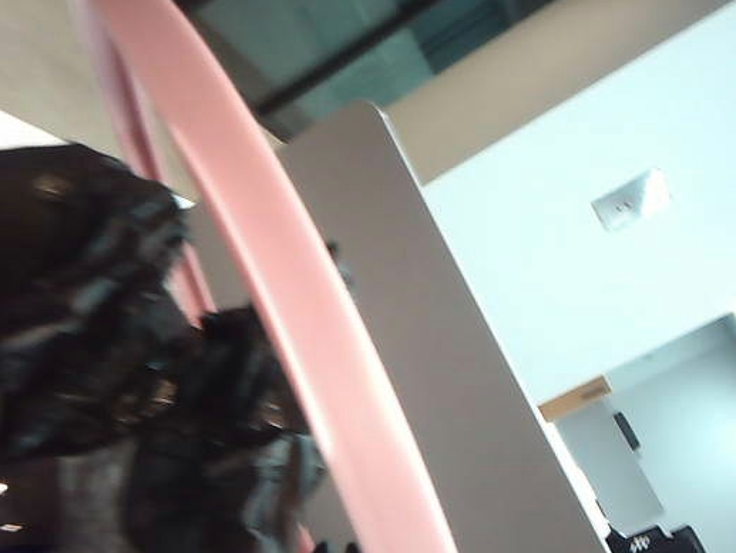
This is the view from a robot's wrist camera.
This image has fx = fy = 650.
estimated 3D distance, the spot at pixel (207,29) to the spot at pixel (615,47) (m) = 2.4
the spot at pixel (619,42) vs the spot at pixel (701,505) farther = spot at pixel (701,505)
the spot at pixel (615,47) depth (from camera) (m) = 1.9
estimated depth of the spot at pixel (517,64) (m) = 2.2
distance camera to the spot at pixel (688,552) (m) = 2.5
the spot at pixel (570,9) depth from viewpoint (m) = 2.3
